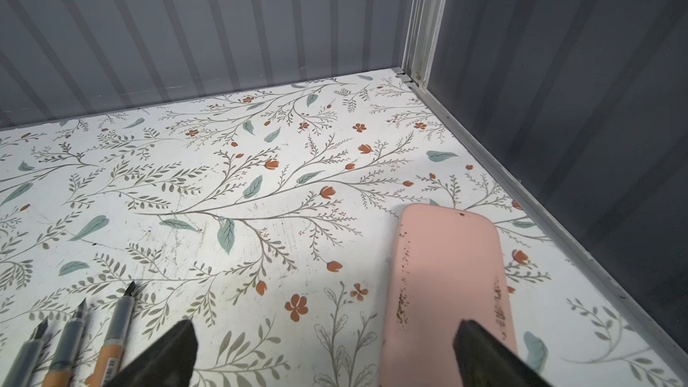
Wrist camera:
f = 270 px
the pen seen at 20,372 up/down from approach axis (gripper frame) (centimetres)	8 down
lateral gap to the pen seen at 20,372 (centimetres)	19 left
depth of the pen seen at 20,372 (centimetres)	16
